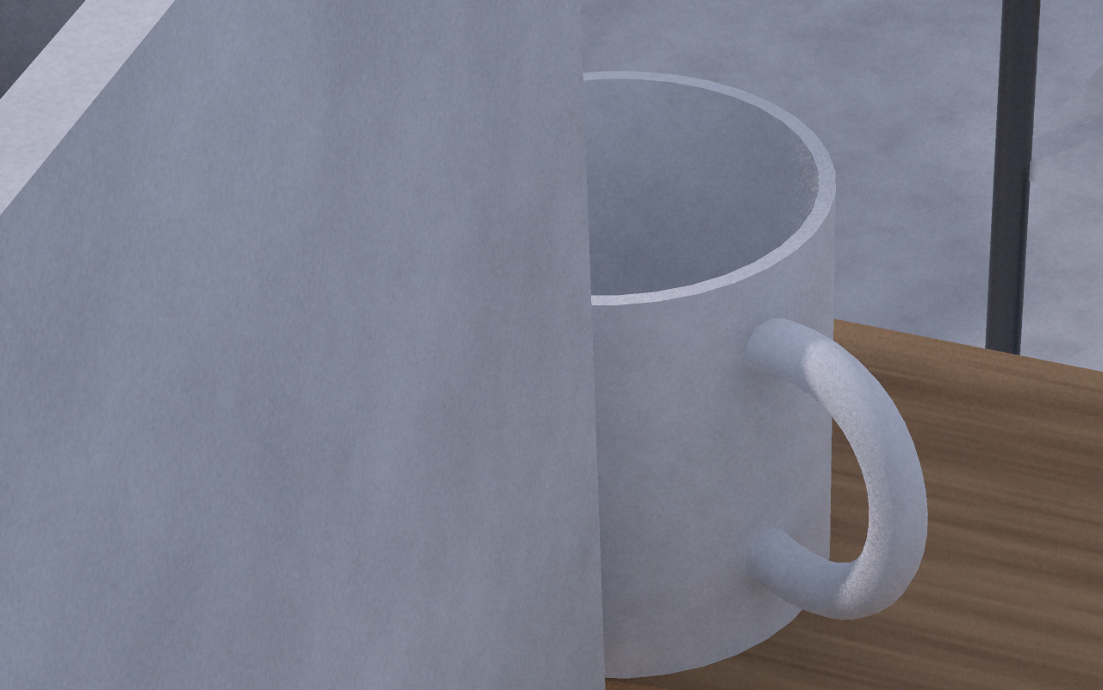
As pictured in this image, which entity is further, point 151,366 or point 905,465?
point 905,465

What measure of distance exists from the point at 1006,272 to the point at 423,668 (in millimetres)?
1361

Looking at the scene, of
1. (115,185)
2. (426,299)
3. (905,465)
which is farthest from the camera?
(905,465)

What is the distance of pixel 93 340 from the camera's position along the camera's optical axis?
0.975ft

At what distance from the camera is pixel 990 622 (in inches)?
22.26

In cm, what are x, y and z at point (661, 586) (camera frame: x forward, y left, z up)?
(54.5, -2.0, -4.3)

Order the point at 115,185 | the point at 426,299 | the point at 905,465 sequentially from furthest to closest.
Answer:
the point at 905,465, the point at 426,299, the point at 115,185

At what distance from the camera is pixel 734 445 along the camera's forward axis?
53.4 cm

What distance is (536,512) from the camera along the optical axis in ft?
1.555

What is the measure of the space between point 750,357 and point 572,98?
0.256 ft

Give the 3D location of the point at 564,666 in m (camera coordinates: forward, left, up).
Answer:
(0.505, -0.002, -0.053)

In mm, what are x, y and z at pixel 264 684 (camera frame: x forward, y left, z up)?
(359, 34, -40)

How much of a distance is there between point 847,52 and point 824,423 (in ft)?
6.440

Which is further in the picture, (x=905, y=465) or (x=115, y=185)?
(x=905, y=465)

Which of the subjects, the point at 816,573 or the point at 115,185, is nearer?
the point at 115,185

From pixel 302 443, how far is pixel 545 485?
4.70 inches

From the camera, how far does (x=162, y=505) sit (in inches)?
12.61

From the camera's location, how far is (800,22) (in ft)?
8.329

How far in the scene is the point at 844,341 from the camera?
644 millimetres

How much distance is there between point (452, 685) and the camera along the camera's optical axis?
0.439 meters

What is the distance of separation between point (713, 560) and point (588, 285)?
7.8 cm

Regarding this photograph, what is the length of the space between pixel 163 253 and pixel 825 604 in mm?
247

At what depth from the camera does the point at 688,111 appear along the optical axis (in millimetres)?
575
